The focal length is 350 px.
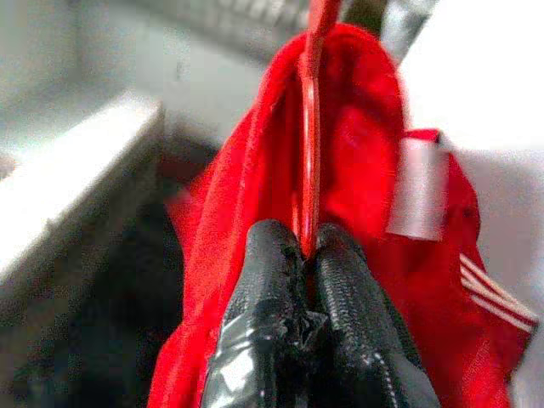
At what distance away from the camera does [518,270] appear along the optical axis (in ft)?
0.643

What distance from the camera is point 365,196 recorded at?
0.120 m

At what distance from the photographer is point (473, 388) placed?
0.579ft

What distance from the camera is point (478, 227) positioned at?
0.796 feet

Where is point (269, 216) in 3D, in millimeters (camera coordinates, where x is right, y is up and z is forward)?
(-1, -5, 115)

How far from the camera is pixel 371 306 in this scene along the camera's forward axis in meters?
0.062

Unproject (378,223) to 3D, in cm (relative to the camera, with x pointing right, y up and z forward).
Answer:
(3.7, -0.8, 11.8)

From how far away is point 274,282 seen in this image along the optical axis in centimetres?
6.4

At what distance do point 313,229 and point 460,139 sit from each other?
0.953ft

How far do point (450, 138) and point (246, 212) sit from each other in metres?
0.293

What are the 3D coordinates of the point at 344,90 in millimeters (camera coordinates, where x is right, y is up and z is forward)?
(26, 40, 124)

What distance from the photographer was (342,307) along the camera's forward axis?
0.062 metres

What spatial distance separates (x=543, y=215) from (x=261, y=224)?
0.622 feet

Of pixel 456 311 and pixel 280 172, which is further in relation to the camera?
pixel 456 311

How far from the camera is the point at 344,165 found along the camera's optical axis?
12.3 cm

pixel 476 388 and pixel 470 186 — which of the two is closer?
pixel 476 388

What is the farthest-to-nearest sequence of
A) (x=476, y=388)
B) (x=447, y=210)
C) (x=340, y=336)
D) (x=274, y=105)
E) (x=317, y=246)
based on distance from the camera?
(x=447, y=210) → (x=476, y=388) → (x=274, y=105) → (x=317, y=246) → (x=340, y=336)

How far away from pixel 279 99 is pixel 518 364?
0.181 meters

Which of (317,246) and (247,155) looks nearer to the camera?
(317,246)

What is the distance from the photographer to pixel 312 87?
9.9 cm

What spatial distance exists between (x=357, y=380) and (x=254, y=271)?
26 millimetres

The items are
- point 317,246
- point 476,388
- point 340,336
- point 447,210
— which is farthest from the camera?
point 447,210
